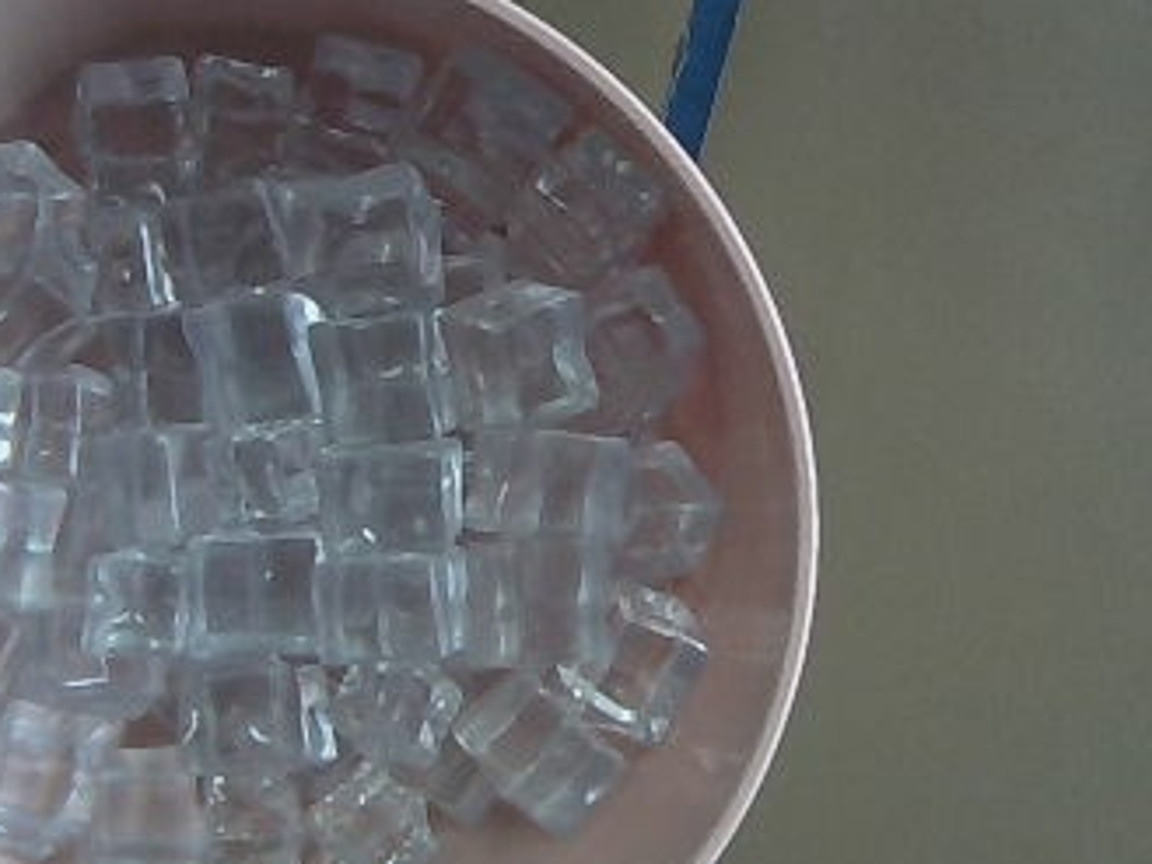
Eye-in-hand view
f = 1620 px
Q1. 10mm wide hole, the ice at [509, 337] pass or not
A1. no

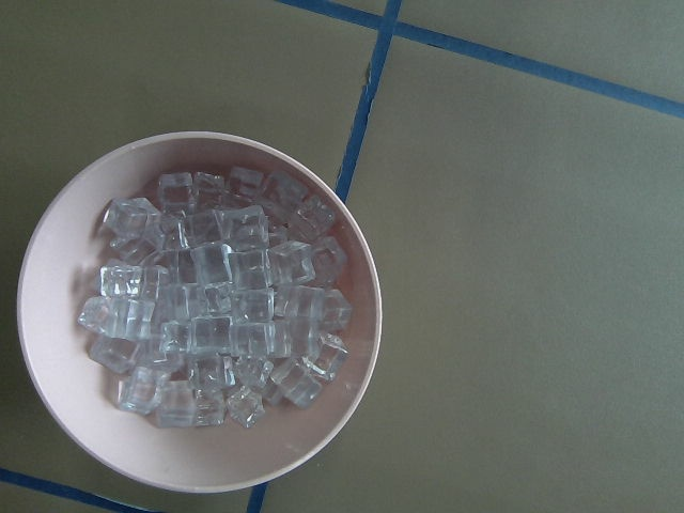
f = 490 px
Q2. 100mm wide hole, the bowl pass or not
A2. no

